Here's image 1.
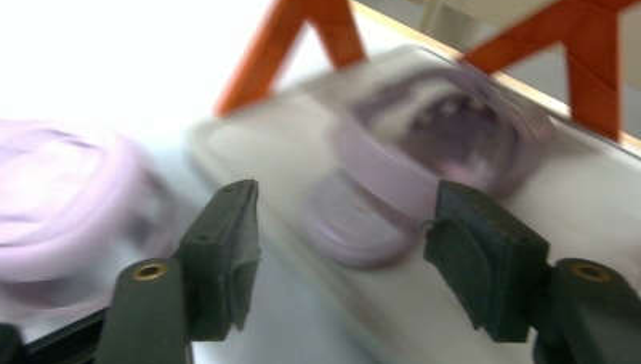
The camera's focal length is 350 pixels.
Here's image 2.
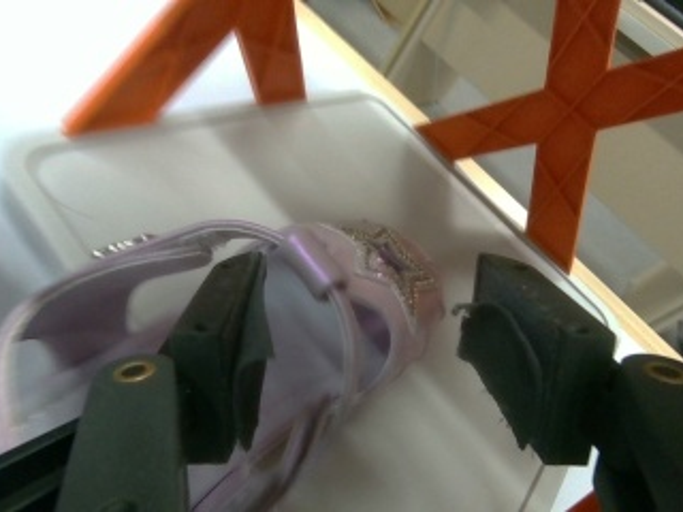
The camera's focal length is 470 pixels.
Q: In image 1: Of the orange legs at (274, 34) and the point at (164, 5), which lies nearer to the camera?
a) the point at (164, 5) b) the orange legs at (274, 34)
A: b)
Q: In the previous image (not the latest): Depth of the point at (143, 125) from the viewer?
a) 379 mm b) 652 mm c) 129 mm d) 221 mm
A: d)
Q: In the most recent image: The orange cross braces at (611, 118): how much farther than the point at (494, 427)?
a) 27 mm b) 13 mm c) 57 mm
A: c)
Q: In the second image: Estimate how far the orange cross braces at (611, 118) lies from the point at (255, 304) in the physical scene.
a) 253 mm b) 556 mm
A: a)
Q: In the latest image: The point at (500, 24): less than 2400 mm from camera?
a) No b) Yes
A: b)
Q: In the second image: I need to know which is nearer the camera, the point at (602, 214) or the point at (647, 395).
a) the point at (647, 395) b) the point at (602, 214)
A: a)
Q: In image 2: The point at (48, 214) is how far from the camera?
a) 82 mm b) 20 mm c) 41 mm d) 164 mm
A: d)
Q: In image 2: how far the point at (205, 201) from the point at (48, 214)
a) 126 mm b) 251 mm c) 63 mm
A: c)
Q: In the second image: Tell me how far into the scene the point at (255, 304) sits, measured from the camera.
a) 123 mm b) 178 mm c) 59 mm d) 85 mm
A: d)
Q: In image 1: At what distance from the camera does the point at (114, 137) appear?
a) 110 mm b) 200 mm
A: a)
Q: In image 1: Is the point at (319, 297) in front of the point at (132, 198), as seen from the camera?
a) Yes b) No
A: b)
